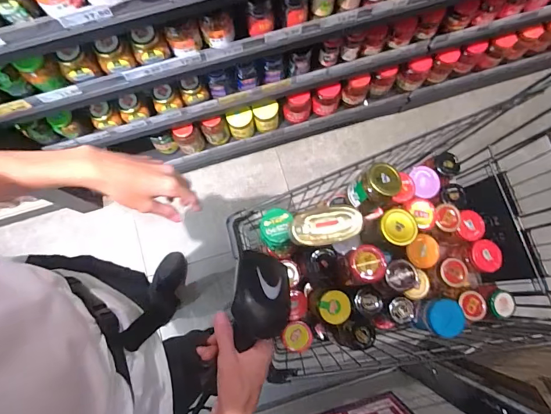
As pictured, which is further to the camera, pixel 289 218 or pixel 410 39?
pixel 410 39

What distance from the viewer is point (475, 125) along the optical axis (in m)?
0.758

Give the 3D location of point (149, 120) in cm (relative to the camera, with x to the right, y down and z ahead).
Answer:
(-37.2, -25.7, 108.3)

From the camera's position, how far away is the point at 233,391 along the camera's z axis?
38.0 cm

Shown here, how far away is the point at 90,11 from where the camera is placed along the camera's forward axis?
2.177ft

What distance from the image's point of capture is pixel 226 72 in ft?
3.326

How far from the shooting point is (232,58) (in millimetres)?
909

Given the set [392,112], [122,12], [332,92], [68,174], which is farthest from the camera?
[392,112]

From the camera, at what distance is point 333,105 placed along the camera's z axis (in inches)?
49.78

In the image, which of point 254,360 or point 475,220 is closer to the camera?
point 254,360

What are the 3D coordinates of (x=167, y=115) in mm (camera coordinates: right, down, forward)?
(-321, -271, 1084)

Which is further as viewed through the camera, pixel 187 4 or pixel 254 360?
pixel 187 4

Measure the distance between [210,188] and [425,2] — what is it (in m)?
0.940

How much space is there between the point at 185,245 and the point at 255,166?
0.417 m

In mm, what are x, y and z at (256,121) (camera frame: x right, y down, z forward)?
(-65, -284, 1222)

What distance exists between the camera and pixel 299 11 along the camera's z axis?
0.828m

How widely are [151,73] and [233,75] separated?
233 millimetres

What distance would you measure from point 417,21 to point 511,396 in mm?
924

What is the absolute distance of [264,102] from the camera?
3.878 feet

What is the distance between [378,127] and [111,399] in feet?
4.507

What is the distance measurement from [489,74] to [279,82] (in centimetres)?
82.7

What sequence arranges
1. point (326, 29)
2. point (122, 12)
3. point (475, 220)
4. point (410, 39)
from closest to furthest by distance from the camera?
point (122, 12), point (475, 220), point (326, 29), point (410, 39)

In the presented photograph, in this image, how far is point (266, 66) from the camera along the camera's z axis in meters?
1.022
